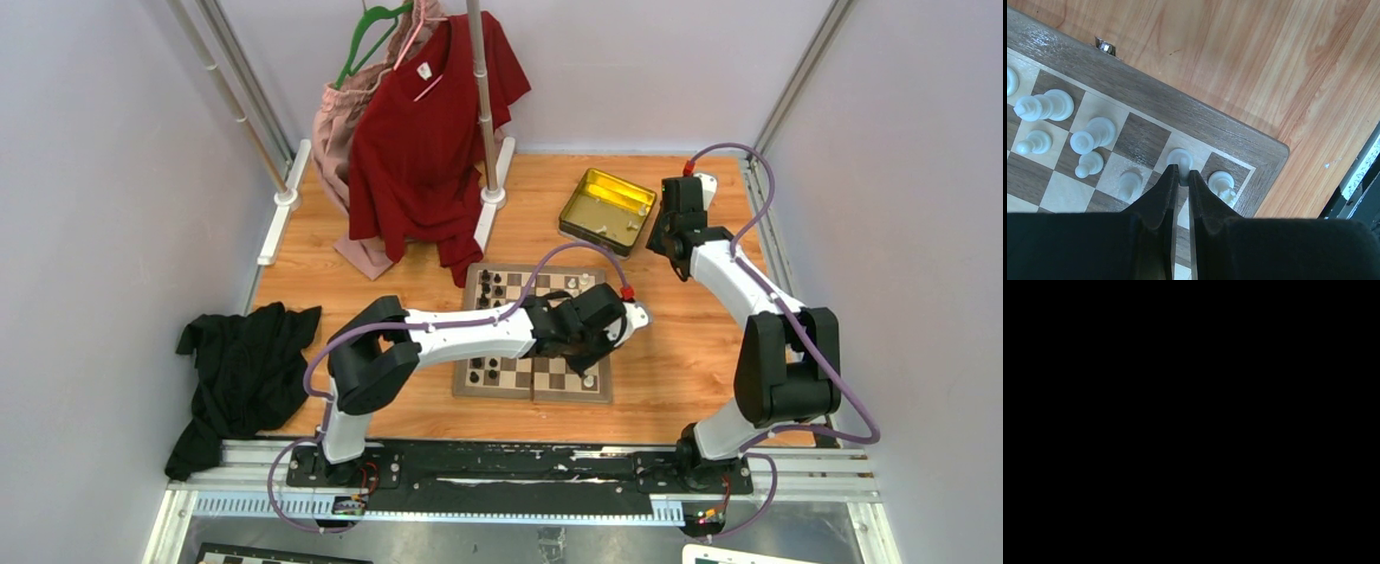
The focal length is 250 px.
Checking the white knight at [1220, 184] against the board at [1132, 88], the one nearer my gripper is the white knight.
